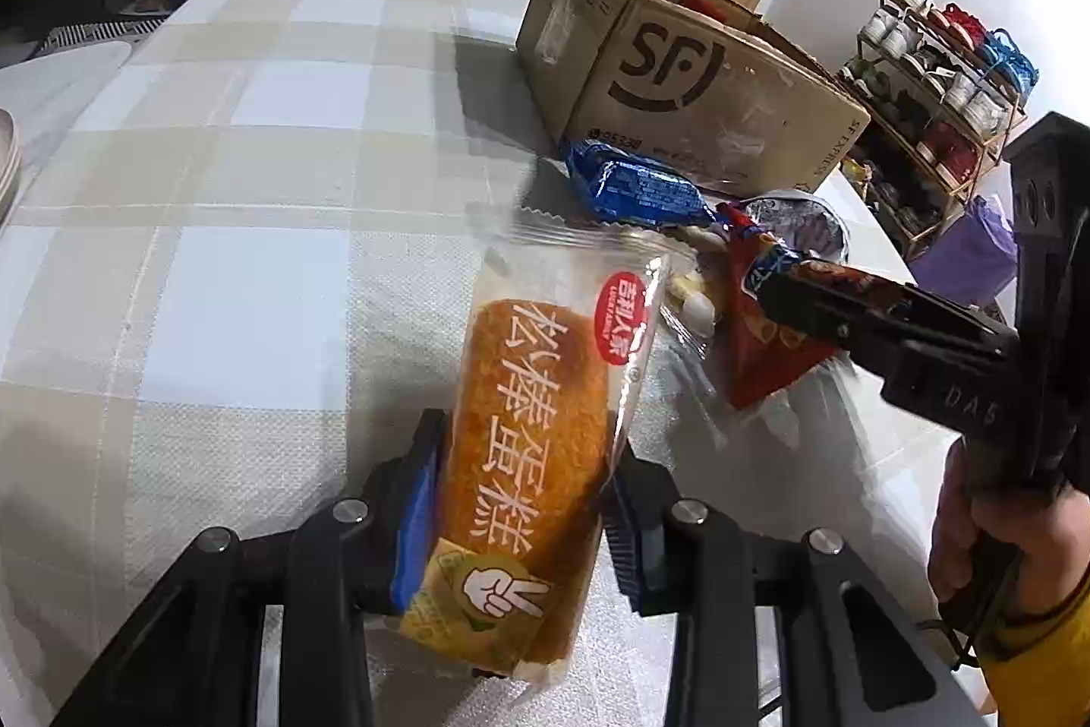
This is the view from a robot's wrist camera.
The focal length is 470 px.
Moving the blue packet so it sits at the orange biscuit pack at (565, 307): farther from the camera, or closer to the camera? closer
From the camera's view, does the orange biscuit pack sit to the right or to the left of the cardboard box at (738, 108)? left
Quick check: is the orange biscuit pack less than 0.05 m wide? yes
If the gripper picked up the cardboard box at (738, 108), would it bring it closer to the camera or farther from the camera to place it at the orange biscuit pack? closer
